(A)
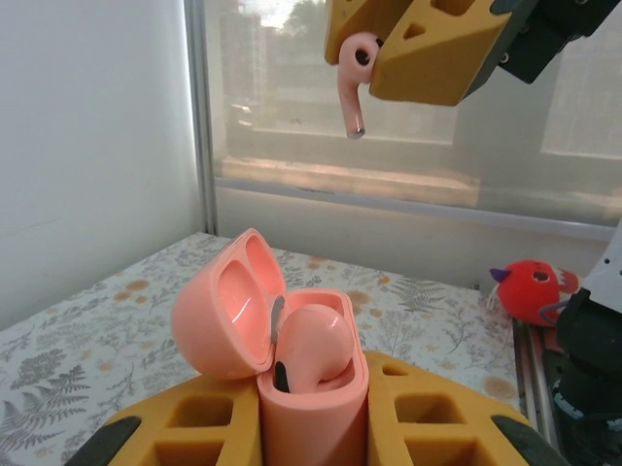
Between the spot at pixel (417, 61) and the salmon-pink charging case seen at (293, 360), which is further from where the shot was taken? spot at pixel (417, 61)
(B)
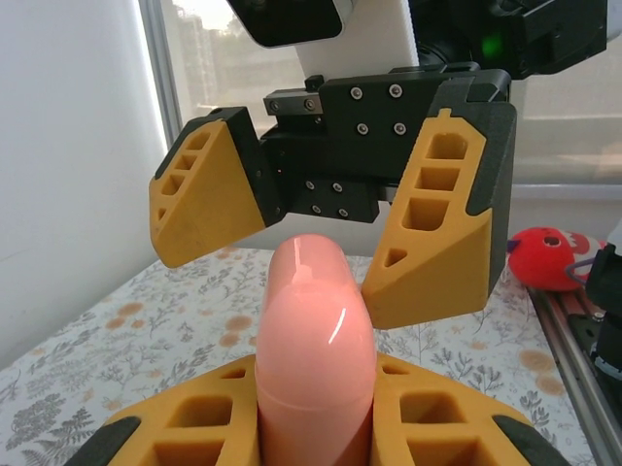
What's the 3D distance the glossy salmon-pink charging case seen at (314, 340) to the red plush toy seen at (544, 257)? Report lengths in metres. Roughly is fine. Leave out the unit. 0.61
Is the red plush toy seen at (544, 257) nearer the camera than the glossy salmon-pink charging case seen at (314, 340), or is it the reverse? glossy salmon-pink charging case
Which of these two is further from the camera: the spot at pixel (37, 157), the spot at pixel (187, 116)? spot at pixel (187, 116)
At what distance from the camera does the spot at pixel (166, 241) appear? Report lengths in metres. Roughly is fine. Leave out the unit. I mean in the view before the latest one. 0.91
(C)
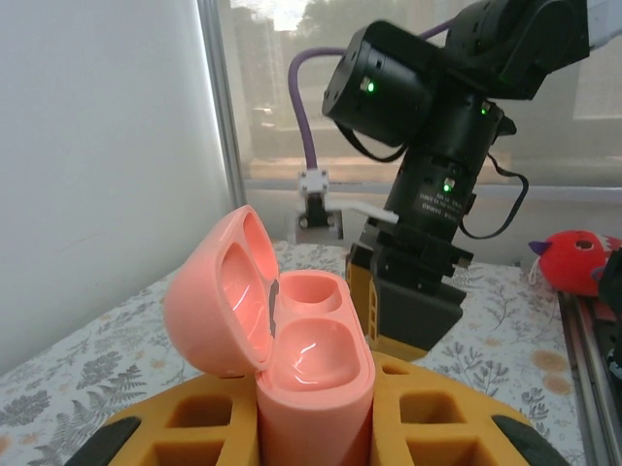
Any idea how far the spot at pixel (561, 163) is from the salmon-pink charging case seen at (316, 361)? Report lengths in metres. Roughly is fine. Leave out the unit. 0.80
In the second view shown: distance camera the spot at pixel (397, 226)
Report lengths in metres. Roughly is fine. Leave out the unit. 0.10
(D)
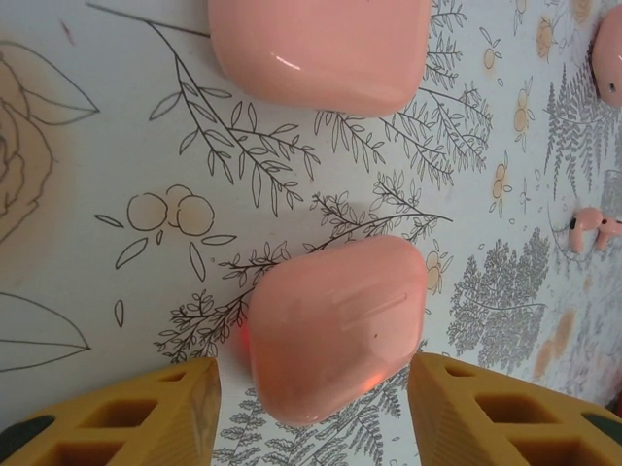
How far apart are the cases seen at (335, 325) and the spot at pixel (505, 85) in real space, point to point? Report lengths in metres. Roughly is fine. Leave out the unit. 0.14
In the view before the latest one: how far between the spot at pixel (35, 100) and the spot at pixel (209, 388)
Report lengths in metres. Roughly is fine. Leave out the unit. 0.68
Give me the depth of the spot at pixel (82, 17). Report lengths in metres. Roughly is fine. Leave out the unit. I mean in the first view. 0.63
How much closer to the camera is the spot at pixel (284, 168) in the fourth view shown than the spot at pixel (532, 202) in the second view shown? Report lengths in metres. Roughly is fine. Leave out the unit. 0.63
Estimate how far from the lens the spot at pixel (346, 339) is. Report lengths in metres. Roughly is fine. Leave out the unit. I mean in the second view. 0.06
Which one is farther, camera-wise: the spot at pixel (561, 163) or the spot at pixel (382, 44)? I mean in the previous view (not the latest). spot at pixel (561, 163)
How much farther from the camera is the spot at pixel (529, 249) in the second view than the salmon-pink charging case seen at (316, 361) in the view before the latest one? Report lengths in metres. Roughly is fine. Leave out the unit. 0.51
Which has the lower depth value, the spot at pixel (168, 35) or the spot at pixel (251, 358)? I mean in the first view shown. spot at pixel (251, 358)
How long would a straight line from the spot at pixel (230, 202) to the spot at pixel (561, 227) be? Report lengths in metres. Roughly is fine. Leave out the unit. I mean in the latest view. 0.25
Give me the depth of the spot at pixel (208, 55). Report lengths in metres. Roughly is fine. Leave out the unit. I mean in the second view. 0.79
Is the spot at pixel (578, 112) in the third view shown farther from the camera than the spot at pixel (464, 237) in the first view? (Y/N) N
